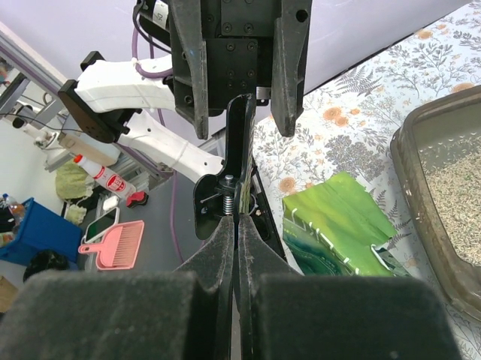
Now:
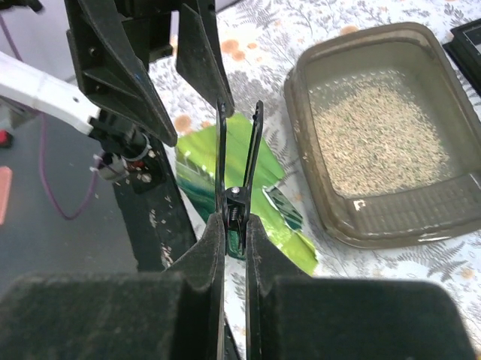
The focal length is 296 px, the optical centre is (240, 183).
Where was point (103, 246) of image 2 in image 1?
hidden
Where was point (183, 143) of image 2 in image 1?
[291, 201]
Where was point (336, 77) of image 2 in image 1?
[450, 135]
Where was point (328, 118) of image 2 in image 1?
[443, 177]
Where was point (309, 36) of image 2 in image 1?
[415, 97]
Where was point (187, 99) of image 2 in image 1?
[292, 162]
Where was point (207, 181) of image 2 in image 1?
[312, 237]
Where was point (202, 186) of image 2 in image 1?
[308, 242]
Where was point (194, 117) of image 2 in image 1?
[298, 179]
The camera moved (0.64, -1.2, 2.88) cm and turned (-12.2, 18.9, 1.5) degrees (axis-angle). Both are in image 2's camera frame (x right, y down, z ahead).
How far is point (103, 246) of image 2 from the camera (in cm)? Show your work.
Same point in image 1: hidden, so can't triangulate
Estimated depth ≈ 57.3 cm
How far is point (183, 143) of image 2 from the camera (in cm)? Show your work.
Same point in image 1: (291, 201)
Lens distortion: small
With the camera's turn undone = (291, 201) rotated by (12.2, -18.9, -1.5) degrees = (192, 137)
Parallax in x = 192 − 183 = 9 px, too small to triangulate
Estimated depth ≈ 37.3 cm
